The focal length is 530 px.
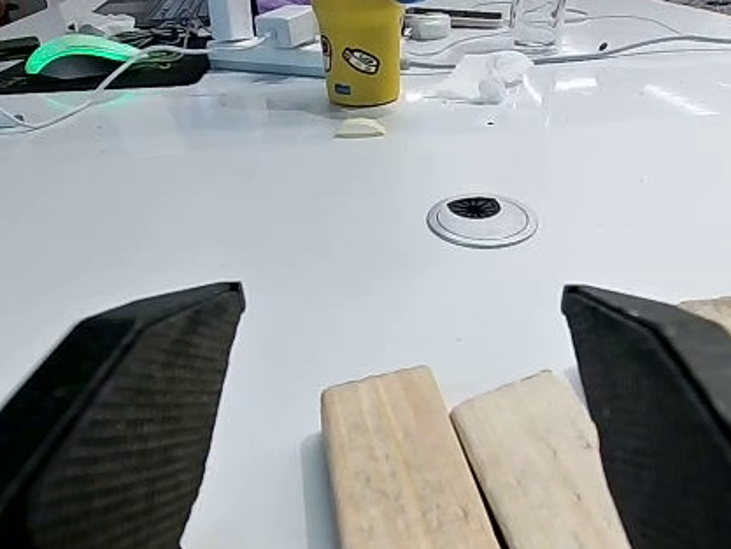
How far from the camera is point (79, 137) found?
1.391ft

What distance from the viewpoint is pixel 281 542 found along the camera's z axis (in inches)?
5.55

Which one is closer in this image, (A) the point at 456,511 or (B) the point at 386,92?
(A) the point at 456,511

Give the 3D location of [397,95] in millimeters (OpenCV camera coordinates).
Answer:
(30, -167, 490)

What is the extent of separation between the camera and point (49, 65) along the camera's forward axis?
22.73 inches

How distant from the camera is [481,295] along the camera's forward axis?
0.740 ft

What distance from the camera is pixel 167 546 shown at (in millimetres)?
76

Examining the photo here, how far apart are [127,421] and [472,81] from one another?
1.644 ft

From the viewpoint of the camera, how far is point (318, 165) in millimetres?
358

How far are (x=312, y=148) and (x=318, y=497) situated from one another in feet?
0.933

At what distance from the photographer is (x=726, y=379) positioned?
0.059 m

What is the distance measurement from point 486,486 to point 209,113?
1.389ft

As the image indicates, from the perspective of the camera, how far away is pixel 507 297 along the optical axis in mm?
223

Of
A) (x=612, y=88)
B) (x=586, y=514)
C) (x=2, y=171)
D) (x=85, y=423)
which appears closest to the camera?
(x=85, y=423)

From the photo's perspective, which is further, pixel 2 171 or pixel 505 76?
pixel 505 76

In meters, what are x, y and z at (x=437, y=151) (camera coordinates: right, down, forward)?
(0.051, -0.087, 0.371)

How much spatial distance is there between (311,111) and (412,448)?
1.249 feet

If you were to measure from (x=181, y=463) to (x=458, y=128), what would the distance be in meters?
0.373

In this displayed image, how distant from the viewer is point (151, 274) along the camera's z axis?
0.253 metres

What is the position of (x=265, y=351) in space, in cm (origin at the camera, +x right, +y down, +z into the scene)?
(-3.7, 2.9, 20.4)

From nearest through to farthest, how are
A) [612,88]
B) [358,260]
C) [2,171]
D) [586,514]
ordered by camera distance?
1. [586,514]
2. [358,260]
3. [2,171]
4. [612,88]

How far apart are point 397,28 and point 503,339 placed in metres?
0.348

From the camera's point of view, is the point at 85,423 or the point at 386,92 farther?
the point at 386,92
